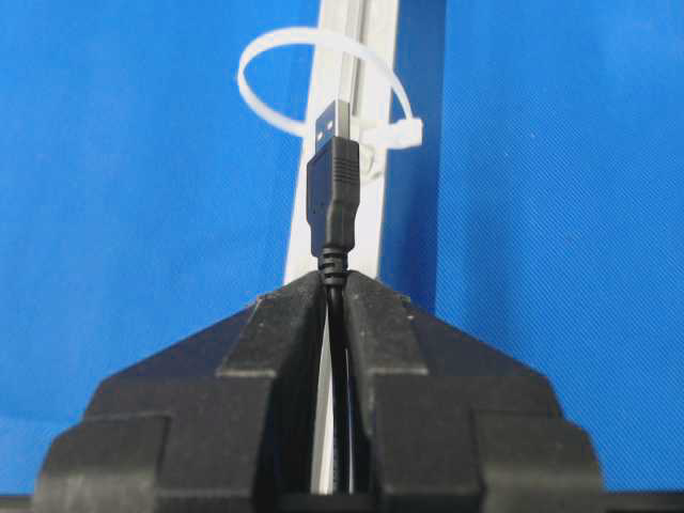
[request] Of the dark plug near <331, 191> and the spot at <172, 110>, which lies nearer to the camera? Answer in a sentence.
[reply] Of the two, the dark plug near <331, 191> and the spot at <172, 110>, the one nearest the camera is the dark plug near <331, 191>.
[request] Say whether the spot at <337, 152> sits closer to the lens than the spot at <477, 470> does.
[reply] No.
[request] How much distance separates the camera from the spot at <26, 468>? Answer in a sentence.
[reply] The picture puts the spot at <26, 468> at a depth of 21.4 centimetres.
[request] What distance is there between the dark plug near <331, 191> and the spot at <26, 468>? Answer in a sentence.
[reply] As the crow flies, the dark plug near <331, 191> to the spot at <26, 468> is 13.5 centimetres.
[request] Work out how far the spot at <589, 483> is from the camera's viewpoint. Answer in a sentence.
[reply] From where the picture was taken, the spot at <589, 483> is about 6.6 centimetres away.
